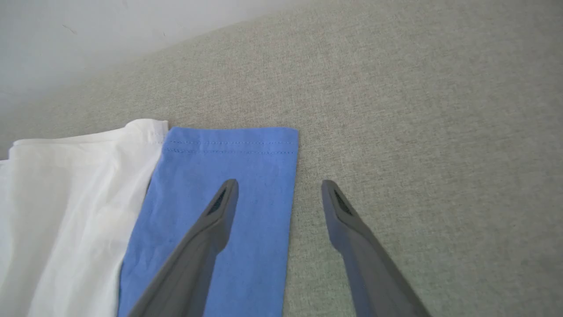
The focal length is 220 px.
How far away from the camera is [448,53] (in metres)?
0.167

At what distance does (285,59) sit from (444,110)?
0.439ft

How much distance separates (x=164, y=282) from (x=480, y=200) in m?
0.166

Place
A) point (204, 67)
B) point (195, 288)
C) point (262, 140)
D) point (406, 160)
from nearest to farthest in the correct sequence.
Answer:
1. point (195, 288)
2. point (406, 160)
3. point (262, 140)
4. point (204, 67)

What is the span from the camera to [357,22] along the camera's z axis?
0.654 ft

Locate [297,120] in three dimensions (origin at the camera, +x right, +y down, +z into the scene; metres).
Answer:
(0.014, -0.029, 0.170)

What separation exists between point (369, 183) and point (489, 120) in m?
0.093

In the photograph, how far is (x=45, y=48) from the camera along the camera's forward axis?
308 millimetres

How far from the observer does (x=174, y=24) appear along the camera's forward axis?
314 mm

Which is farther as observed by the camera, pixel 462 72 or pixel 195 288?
pixel 462 72

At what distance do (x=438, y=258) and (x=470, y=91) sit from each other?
12.0cm

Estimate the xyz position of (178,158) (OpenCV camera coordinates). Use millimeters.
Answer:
(-79, 1, 170)

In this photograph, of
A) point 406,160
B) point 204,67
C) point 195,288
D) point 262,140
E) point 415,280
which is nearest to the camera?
point 195,288

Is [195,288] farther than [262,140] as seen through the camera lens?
No

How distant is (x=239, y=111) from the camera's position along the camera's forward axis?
0.611 ft

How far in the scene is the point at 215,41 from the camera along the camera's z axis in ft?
0.771

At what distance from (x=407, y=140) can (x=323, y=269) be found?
0.333 feet

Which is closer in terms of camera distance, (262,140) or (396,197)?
(396,197)

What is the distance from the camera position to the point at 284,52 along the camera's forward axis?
20.3 cm

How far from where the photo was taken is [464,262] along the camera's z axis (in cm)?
11.6

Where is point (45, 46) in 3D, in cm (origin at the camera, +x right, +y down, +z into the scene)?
(-35.3, -16.8, 30.7)

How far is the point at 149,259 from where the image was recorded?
144mm

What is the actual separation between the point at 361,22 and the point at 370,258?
0.211m
